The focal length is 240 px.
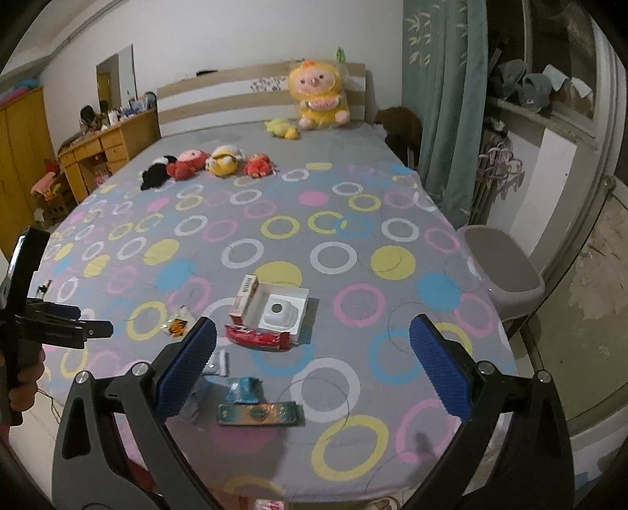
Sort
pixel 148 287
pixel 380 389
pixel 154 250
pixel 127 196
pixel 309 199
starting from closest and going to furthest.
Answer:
pixel 380 389
pixel 148 287
pixel 154 250
pixel 309 199
pixel 127 196

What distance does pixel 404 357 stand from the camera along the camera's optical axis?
36.2cm

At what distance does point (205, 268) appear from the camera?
53.1cm

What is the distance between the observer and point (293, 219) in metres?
0.672

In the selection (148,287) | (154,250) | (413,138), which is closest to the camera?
(148,287)

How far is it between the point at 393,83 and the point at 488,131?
3.567 ft

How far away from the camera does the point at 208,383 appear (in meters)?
0.328

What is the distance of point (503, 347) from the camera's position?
341 mm

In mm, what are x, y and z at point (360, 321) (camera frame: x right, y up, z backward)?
(84, -127, -425)

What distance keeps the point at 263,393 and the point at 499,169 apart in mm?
1211

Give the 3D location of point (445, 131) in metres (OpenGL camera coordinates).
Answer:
(0.598, 0.550, -0.888)

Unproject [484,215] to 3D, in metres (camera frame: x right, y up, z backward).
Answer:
(0.893, 0.190, -1.028)

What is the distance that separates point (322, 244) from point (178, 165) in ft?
2.615

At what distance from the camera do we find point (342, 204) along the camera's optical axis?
0.726 metres

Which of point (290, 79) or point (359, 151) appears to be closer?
point (359, 151)

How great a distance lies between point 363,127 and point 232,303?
4.934 ft

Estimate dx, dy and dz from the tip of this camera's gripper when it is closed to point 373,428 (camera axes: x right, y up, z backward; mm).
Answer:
(85, -221, -147)

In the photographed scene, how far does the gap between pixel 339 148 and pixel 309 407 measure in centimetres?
113.4

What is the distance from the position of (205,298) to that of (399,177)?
781 millimetres

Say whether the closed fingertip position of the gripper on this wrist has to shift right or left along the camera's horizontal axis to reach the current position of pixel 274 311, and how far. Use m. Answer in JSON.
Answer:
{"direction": "left", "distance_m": 0.072}

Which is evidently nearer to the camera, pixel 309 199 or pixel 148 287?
pixel 148 287

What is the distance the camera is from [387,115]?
137.1 cm

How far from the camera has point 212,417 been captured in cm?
28.2

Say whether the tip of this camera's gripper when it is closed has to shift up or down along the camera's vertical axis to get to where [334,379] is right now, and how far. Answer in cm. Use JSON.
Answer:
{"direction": "down", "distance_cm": 16.5}

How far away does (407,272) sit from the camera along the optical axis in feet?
1.663

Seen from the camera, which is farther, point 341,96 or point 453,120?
point 341,96

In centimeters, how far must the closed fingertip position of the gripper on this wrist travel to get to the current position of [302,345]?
29.1
